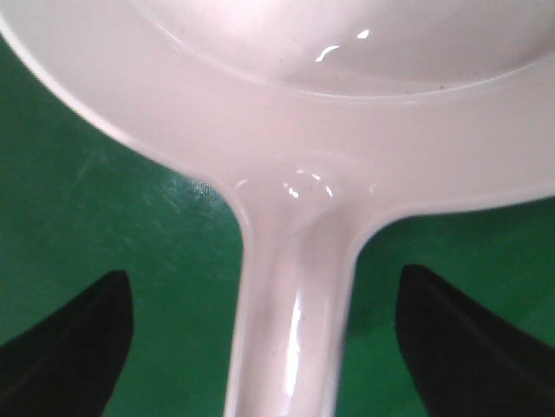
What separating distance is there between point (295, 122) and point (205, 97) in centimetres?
2.9

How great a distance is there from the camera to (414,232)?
174 millimetres

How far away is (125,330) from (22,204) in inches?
5.28

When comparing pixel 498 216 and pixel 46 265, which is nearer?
pixel 498 216

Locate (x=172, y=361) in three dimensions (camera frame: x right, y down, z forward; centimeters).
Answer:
(-4.8, 9.2, 23.2)

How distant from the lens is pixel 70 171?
19.8cm

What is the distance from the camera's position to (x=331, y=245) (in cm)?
10.5

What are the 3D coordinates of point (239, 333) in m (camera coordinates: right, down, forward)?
(-0.006, 0.039, 0.117)

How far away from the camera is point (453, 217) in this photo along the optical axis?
6.58 inches

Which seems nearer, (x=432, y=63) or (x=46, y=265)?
(x=432, y=63)

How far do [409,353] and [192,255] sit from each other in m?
0.115

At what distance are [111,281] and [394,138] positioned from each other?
0.280 ft

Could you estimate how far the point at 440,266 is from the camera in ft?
0.582

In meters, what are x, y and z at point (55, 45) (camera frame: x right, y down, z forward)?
(-0.056, -0.039, 0.117)

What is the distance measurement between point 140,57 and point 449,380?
4.83 inches

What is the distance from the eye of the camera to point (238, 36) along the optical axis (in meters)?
0.153

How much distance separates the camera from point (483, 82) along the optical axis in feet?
0.463

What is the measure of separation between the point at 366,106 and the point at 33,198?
0.531 feet

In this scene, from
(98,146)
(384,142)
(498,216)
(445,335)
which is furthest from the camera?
(98,146)

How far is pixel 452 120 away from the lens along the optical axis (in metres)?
0.124

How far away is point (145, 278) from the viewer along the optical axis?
21.4 centimetres

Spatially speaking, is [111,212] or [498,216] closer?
[498,216]

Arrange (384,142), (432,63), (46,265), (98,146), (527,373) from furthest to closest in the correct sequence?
(46,265)
(98,146)
(432,63)
(384,142)
(527,373)
